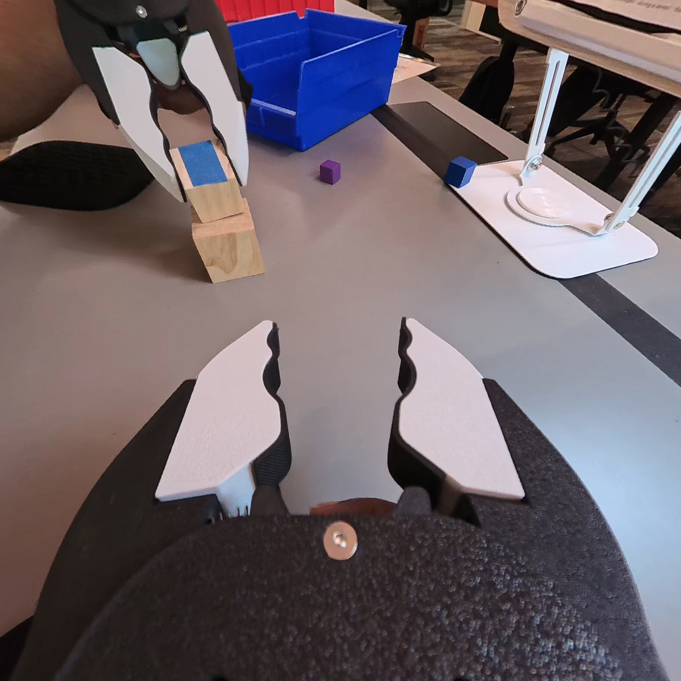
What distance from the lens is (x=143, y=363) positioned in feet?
0.739

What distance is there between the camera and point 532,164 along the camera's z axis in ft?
1.257

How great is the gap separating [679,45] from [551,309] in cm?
18.2

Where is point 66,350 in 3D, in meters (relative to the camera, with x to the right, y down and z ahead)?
(-0.220, 0.008, 0.230)

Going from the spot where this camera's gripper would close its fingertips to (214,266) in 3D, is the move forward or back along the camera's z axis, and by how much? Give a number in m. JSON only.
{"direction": "forward", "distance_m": 0.117}

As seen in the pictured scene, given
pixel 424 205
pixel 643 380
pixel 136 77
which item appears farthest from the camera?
pixel 424 205

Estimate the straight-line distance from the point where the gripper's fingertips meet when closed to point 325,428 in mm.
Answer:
91

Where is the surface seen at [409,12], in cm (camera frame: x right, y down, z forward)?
(59.2, -282.9, 246.5)

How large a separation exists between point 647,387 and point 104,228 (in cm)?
54.0

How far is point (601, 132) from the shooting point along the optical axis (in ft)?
6.229

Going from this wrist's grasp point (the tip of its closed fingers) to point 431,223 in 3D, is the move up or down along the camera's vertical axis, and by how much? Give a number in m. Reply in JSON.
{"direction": "up", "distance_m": 0.131}

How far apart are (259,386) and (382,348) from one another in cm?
16.4

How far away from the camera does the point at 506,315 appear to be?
26.4cm

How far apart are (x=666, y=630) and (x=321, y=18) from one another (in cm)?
86.4

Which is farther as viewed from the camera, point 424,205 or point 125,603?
point 424,205

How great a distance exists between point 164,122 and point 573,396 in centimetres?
67.8

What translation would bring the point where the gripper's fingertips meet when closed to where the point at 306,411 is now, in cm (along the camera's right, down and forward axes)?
(-2.4, 6.0, 6.4)

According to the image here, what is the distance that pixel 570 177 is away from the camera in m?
0.414

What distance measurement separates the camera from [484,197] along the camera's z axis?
1.212ft

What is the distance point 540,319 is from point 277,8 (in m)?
0.881

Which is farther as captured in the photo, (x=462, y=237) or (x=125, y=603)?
(x=462, y=237)

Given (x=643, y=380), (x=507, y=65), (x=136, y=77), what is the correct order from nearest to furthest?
(x=136, y=77)
(x=643, y=380)
(x=507, y=65)

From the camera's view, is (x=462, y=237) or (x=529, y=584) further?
(x=462, y=237)

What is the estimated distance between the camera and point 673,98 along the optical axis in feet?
4.079

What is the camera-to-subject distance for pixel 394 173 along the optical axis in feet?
1.333

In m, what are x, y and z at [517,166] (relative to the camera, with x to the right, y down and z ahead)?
(0.259, -0.254, 0.418)

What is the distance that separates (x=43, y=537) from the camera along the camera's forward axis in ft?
0.531
